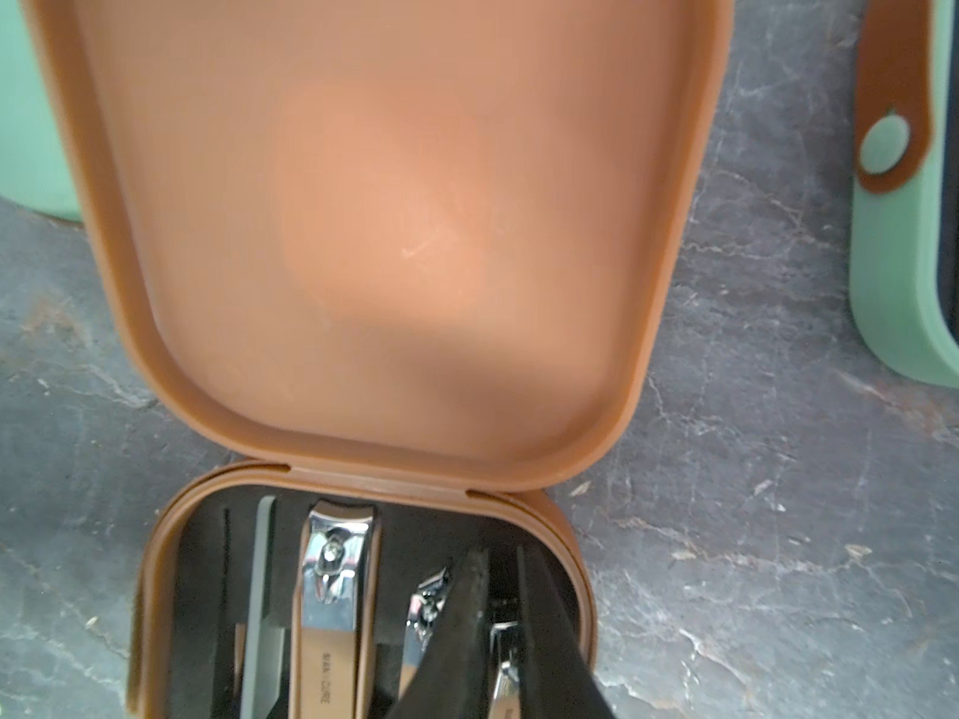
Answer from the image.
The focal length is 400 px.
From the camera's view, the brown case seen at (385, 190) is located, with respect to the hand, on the left.
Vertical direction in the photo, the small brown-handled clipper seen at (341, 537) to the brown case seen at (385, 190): up.
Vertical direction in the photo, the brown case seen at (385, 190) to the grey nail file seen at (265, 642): down.
